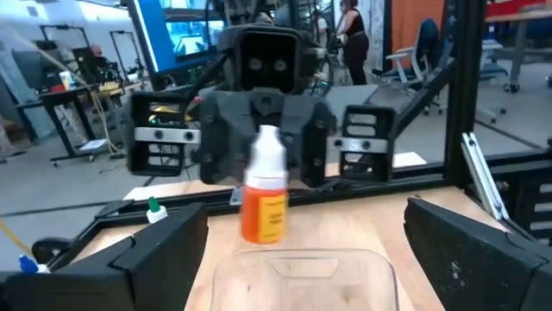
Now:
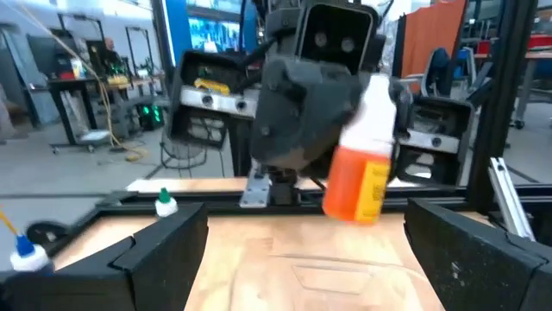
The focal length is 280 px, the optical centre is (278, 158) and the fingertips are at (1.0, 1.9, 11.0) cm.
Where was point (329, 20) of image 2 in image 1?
[259, 46]
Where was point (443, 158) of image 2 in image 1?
[377, 157]
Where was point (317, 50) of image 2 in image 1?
[255, 73]
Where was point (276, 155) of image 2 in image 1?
[221, 179]
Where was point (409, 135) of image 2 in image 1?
[341, 143]
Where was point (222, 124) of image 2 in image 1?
[179, 149]
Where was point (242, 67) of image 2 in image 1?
[189, 99]
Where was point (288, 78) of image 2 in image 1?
[219, 112]
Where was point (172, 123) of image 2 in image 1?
[131, 156]
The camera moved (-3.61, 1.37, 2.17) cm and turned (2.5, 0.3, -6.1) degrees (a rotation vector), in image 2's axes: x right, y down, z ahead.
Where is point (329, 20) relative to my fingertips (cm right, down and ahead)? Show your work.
Match in image 1: (259, 46)
Lens distortion: small
With the camera's turn undone = (259, 46) rotated by (-2.5, -0.3, 6.1) degrees = (269, 58)
Disparity in x = 269 - 329 = -60 px
Pixels from centre = 269 - 278 = -9 px
Depth = (focal length * move right - pixels from centre * move ahead) / disparity = (280 * (-3.61) - (-9) * 2.17) / (-60) = (-1010.8 - (-19.53)) / (-60) = -991.27 / (-60) = 16.5 cm
Right of the camera = (x - centre x) * depth / focal length = (329 - 278) * 16.5 / 280 = 3.0 cm
Down from the camera = (y - centre y) * depth / focal length = (20 - 158) * 16.5 / 280 = -8.1 cm
From the fingertips = (right, down, depth) - fingertips = (3.0, -8.1, 16.5) - (1.0, 1.9, 11.0) = (2.0, -10.0, 5.5) cm
If I closed now, would that point be between the fingertips? no
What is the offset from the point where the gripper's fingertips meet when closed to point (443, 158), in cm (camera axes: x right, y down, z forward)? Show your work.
Match in image 1: (377, 157)
Lens distortion: small
With the camera's turn undone = (377, 157) rotated by (-2.5, -0.3, 6.1) degrees = (374, 180)
Disparity in x = 374 - 443 = -69 px
Pixels from centre = 374 - 278 = 96 px
Depth = (focal length * move right - pixels from centre * move ahead) / disparity = (280 * (-3.61) - 96 * 2.17) / (-69) = (-1010.8 - 208.32) / (-69) = -1219.12 / (-69) = 17.7 cm
Right of the camera ~ 10.6 cm
Down from the camera ~ 0.0 cm
From the fingertips = (right, down, depth) - fingertips = (10.6, 0.0, 17.7) - (1.0, 1.9, 11.0) = (9.6, -1.9, 6.7) cm
If I closed now, would that point be between the fingertips? no
